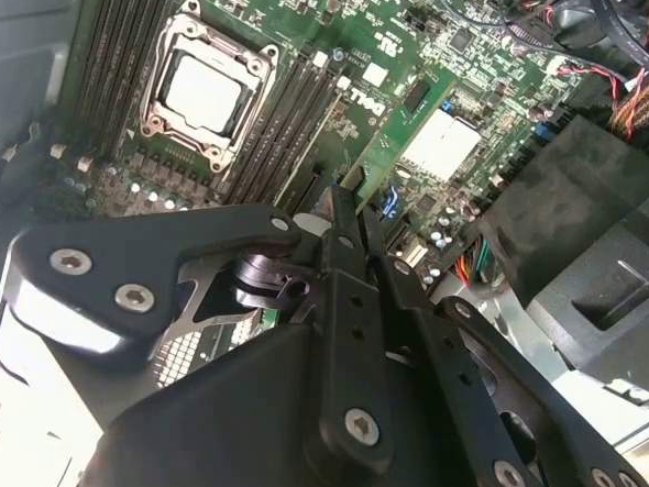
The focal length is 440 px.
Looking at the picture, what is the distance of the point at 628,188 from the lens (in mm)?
218

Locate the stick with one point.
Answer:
(402, 124)

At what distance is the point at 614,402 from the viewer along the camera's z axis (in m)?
0.239

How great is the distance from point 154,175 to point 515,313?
0.278m

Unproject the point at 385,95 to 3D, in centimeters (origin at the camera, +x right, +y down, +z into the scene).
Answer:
(4.2, -10.2, 29.7)

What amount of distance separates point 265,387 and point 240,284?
4.3 centimetres

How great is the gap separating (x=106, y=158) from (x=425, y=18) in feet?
0.811

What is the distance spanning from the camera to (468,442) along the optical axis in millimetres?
72

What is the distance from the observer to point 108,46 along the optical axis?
11.09 inches

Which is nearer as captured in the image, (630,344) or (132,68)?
(630,344)

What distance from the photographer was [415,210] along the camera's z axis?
0.343 metres

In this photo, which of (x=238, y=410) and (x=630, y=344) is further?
(x=630, y=344)

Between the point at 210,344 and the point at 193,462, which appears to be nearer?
the point at 193,462

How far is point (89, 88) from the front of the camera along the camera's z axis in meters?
0.299

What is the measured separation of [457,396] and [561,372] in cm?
18.7

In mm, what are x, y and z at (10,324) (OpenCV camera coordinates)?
(-54, 14, 74)

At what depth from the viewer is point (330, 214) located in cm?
14.6

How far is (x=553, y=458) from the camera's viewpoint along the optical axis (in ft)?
0.294

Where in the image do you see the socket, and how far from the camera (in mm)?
(207, 91), 291 mm
